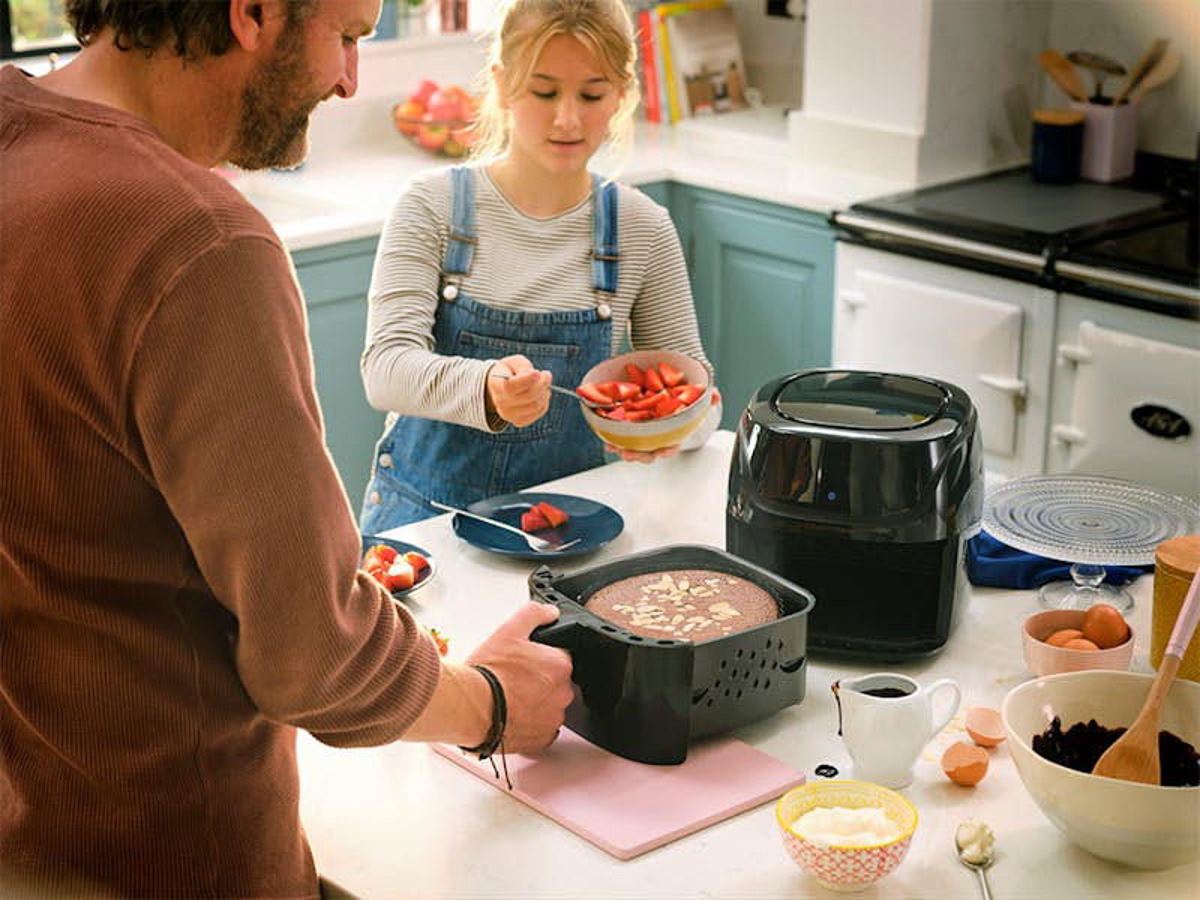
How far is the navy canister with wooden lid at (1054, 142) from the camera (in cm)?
344.3
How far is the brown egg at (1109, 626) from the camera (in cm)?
159.6
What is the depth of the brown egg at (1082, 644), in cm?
158.3
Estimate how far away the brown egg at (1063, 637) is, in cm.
159.4
